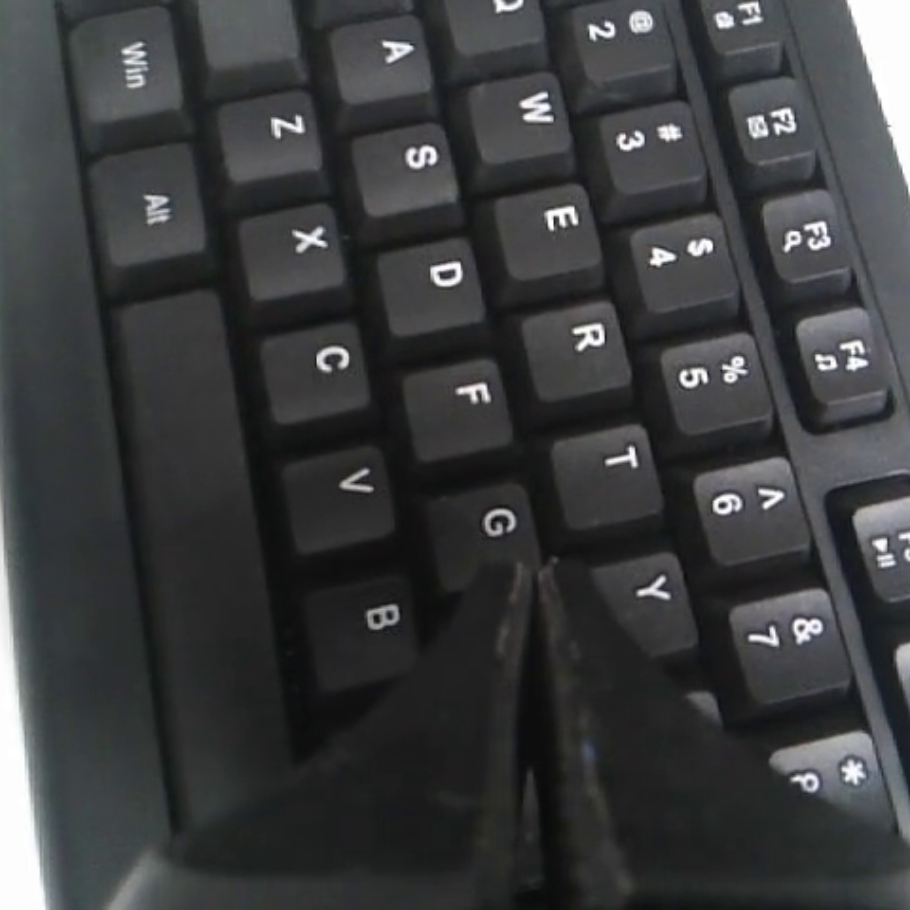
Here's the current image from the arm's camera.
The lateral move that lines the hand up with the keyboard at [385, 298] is 2.1 cm left.
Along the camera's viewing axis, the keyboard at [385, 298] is 13.7 cm out.
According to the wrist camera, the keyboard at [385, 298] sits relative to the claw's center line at 4.2 cm up.
